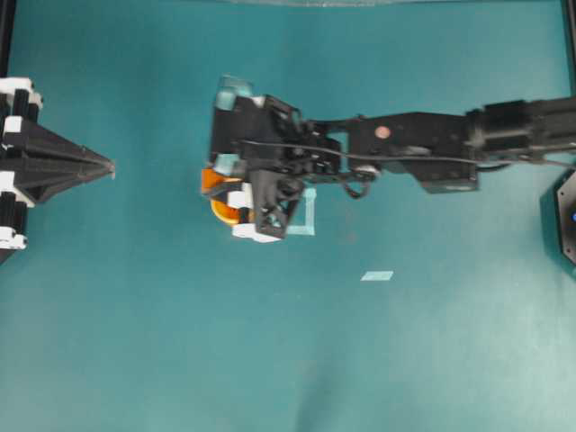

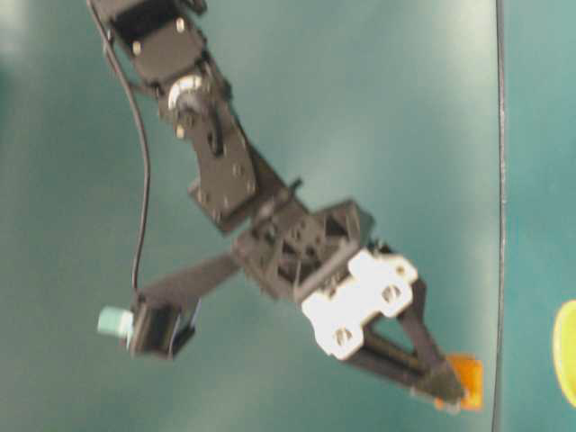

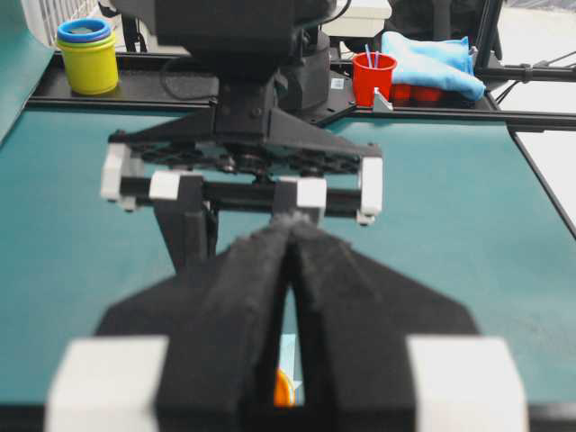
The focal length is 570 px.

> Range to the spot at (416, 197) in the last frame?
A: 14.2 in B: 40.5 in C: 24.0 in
C
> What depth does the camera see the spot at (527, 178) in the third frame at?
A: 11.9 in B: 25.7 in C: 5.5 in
B
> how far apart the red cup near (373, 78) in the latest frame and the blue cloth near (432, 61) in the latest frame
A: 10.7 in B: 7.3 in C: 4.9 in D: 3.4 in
C
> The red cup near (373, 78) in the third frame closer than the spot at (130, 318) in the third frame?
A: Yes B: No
B
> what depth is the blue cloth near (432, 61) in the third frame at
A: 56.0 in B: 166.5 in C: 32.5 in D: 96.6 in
C
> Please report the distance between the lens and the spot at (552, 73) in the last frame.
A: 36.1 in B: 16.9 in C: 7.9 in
A
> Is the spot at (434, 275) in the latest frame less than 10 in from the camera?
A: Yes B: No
B
